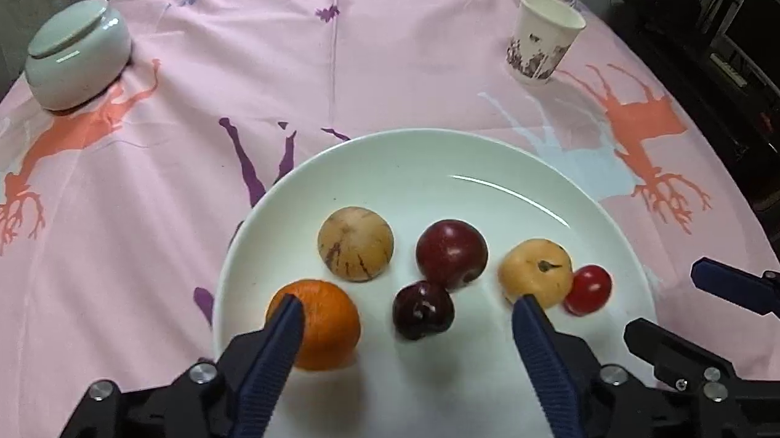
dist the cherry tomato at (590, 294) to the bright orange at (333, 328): 15.0 centimeters
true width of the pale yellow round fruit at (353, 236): 4.2 centimeters
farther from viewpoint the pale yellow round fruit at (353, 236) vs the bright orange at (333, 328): the pale yellow round fruit
